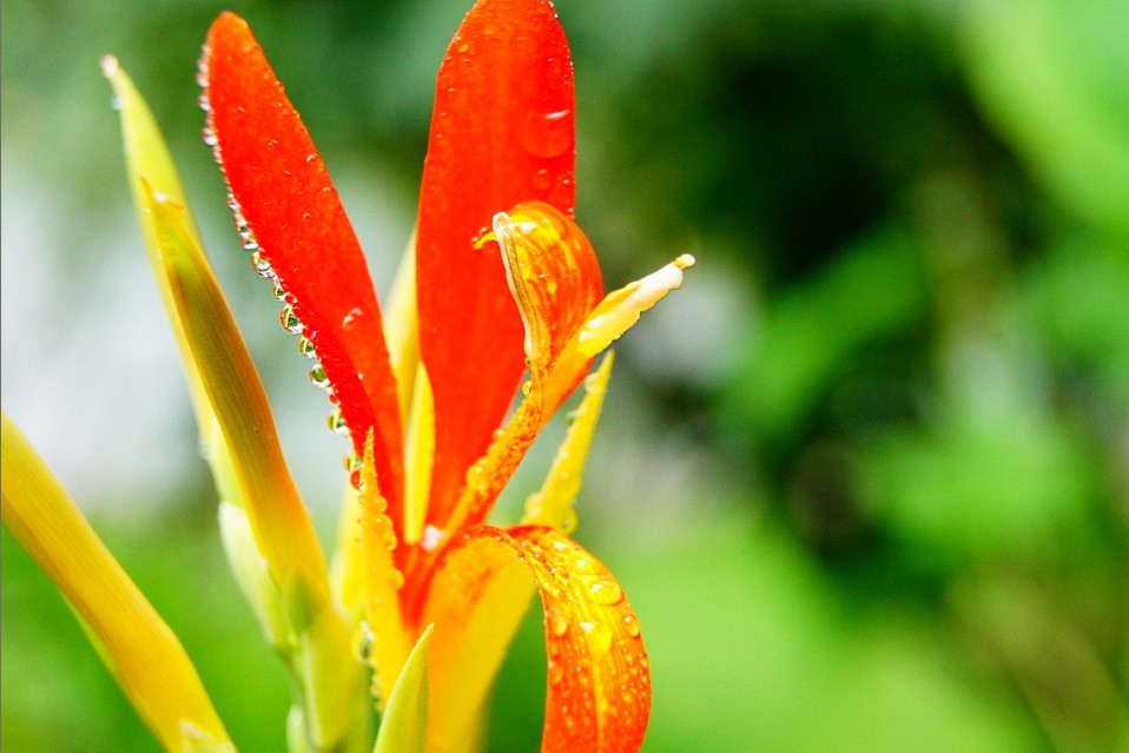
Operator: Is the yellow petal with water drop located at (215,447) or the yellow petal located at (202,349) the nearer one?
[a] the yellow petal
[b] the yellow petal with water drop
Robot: [a] the yellow petal
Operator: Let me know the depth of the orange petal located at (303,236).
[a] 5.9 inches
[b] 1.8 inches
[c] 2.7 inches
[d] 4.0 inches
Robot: [a] 5.9 inches
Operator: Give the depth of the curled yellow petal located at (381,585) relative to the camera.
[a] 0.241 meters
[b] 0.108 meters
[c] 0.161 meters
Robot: [c] 0.161 meters
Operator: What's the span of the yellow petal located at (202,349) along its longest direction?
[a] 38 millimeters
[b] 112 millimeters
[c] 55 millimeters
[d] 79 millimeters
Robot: [c] 55 millimeters
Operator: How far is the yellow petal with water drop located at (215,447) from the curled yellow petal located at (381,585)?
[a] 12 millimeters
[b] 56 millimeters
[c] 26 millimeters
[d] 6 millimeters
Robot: [c] 26 millimeters
